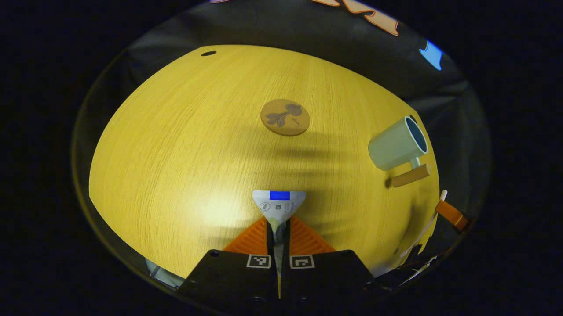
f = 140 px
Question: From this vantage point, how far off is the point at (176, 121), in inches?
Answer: It's 7.0 inches away.

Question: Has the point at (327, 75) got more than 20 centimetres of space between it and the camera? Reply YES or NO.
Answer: YES

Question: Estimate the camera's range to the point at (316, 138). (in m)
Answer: It's roughly 0.219 metres from the lens.

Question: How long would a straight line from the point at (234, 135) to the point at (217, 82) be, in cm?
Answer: About 16.2 centimetres, straight-line.

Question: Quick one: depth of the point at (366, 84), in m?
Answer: About 0.367 metres.

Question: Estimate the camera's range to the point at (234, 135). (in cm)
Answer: 19.2 centimetres.

